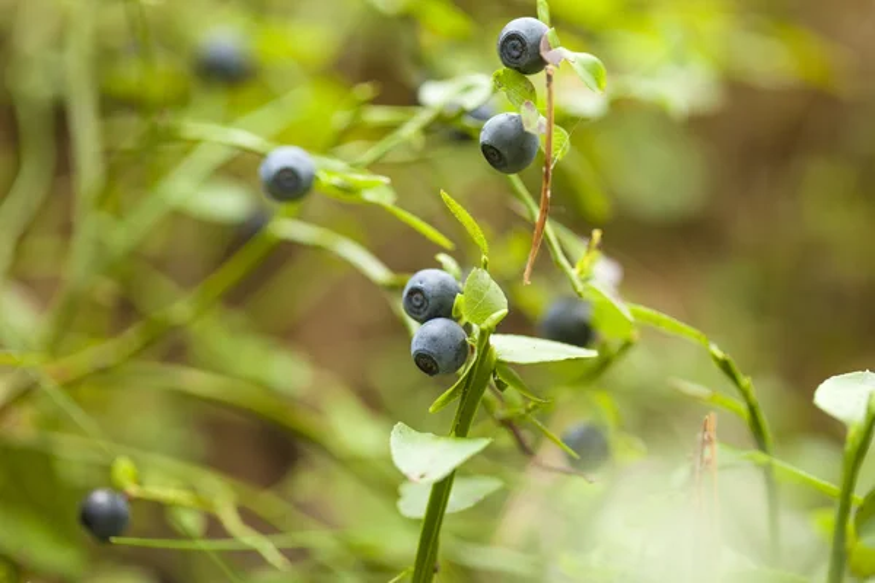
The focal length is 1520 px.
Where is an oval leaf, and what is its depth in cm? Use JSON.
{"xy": [535, 350], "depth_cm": 20.3}
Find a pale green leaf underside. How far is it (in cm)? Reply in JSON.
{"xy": [430, 454], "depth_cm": 19.3}
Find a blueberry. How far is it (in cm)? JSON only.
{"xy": [508, 143], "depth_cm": 20.8}
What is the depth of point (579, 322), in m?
0.263
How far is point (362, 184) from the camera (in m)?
0.230
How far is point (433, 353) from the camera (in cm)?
20.3
